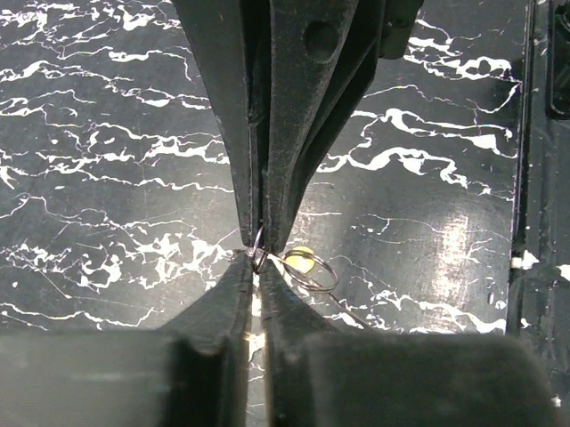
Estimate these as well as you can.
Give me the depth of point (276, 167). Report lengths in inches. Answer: approximately 4 in
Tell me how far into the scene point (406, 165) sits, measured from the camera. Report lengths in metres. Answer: approximately 0.34 m
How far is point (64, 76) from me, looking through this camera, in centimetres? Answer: approximately 43 cm
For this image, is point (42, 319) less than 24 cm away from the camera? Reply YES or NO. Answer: NO
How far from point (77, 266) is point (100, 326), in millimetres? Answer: approximately 64 mm
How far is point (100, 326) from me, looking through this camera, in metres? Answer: approximately 0.32 m
